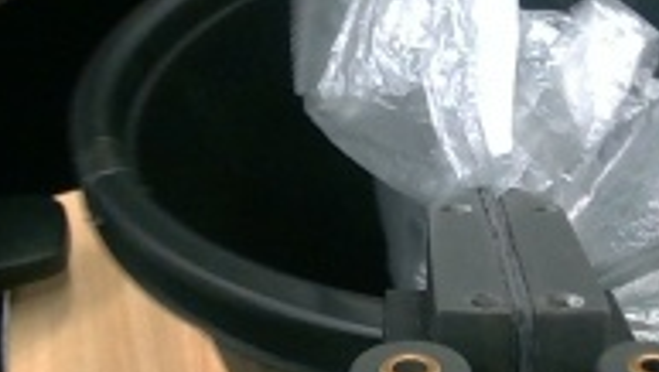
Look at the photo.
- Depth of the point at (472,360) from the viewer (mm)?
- 79mm
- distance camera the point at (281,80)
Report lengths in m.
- 0.283m
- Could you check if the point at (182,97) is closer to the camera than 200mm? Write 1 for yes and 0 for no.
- 0
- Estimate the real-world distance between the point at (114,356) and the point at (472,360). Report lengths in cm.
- 43.6cm
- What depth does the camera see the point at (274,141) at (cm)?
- 28.6cm
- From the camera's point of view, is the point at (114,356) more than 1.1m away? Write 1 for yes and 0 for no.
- 0
